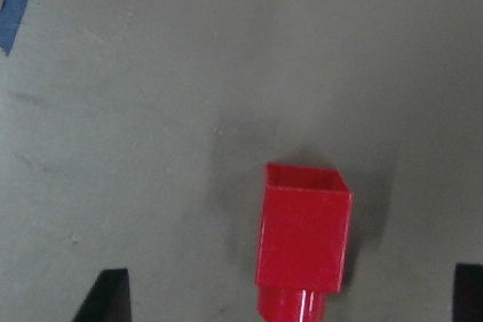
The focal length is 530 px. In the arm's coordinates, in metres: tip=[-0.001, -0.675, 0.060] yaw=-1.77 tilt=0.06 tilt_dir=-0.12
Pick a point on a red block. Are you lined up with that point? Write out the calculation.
Red block: at (307, 206)
Where the gripper would land: (284, 250)
Gap right in the image ≈ 0.008 m
Gap up in the image ≈ 0.016 m
Image right, in the arm's axes = (cos(yaw), sin(yaw)) = (cos(-1.77), sin(-1.77)) = (-0.198, -0.980)
Image up, in the arm's axes = (-sin(yaw), cos(yaw)) = (0.980, -0.198)
Move = gap right · image right + gap up · image up = 0.008 · (-0.198, -0.980) + 0.016 · (0.980, -0.198) = (0.014, -0.011) m
Goal = tip + move = (-0.001, -0.675) + (0.014, -0.011) = (0.013, -0.686) m
Distance to move = √(0.014² + (-0.011)²) = 0.018 m
Lined up (within 0.02 m)? 0.018 < 0.02, so yes
